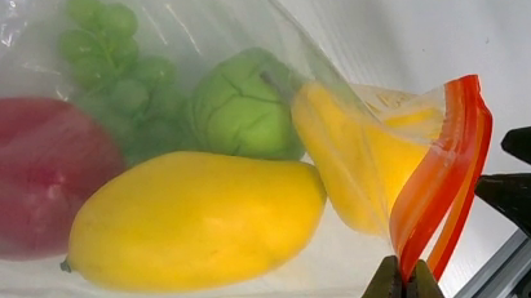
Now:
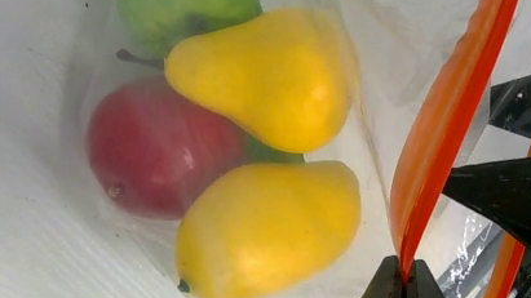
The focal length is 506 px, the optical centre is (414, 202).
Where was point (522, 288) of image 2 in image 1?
out of view
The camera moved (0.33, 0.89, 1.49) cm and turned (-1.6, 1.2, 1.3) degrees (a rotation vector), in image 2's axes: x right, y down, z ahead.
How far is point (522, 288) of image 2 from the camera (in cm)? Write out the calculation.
Same point in image 1: out of view, so can't triangulate
Depth by eye ≈ 54.2 cm
